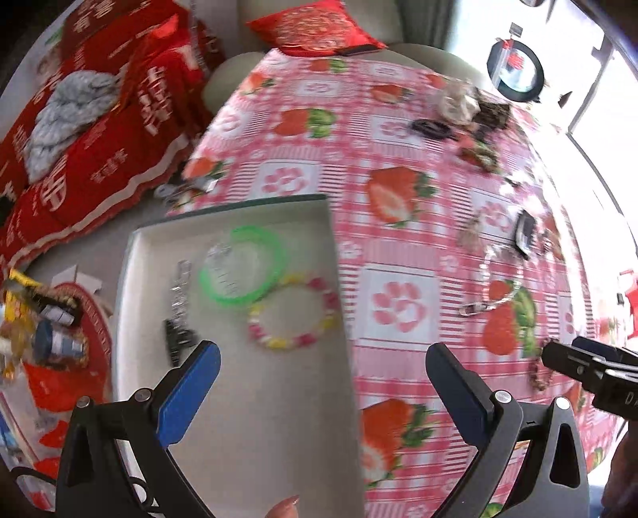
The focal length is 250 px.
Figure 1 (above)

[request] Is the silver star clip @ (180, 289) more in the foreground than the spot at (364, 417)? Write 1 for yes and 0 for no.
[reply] 0
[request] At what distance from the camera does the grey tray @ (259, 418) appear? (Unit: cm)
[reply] 16.7 cm
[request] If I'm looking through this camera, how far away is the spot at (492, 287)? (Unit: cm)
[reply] 20.4 cm
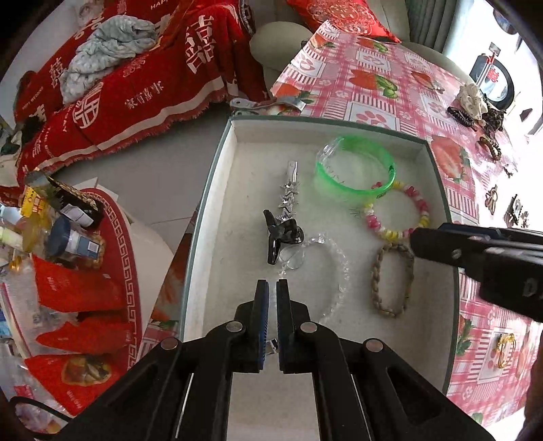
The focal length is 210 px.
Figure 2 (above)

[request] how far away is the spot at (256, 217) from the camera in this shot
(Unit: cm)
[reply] 17.7 cm
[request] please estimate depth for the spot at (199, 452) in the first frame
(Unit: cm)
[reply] 15.2 cm
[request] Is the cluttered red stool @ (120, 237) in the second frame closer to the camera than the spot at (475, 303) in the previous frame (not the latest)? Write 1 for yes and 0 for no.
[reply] 0
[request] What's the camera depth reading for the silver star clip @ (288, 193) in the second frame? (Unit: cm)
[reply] 17.6 cm
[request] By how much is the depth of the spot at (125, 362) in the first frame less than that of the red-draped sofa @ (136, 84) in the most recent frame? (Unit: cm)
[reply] 44.5 cm
